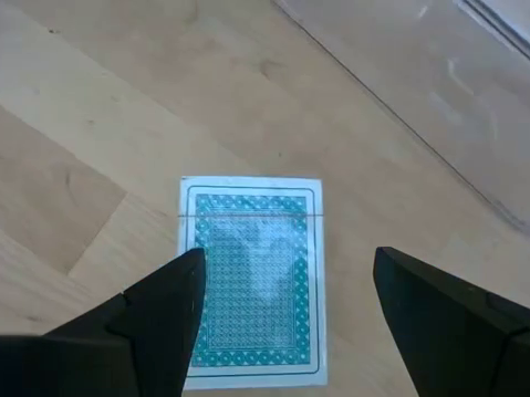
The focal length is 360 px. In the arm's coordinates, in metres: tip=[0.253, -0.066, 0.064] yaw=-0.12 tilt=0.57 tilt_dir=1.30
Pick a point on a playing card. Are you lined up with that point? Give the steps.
Playing card: at (250, 216)
Going straight down, the gripper lands at: (263, 264)
Offset right in the picture ≈ -0.006 m
Offset up in the picture ≈ 0.023 m
Picture right, in the arm's axes = (cos(yaw), sin(yaw)) = (cos(-0.12), sin(-0.12)) = (0.993, -0.120)
Picture up, in the arm's axes = (-sin(yaw), cos(yaw)) = (0.120, 0.993)
Move = offset right × picture right + offset up × picture up = -0.006 × (0.993, -0.120) + 0.023 × (0.120, 0.993) = (-0.003, 0.024) m
New position = tip + move = (0.253, -0.066) + (-0.003, 0.024) = (0.250, -0.042) m
Length of the move = √((-0.003)² + 0.024²) = 0.024 m
Lined up (within 0.02 m)? 0.024 ≥ 0.02, so no
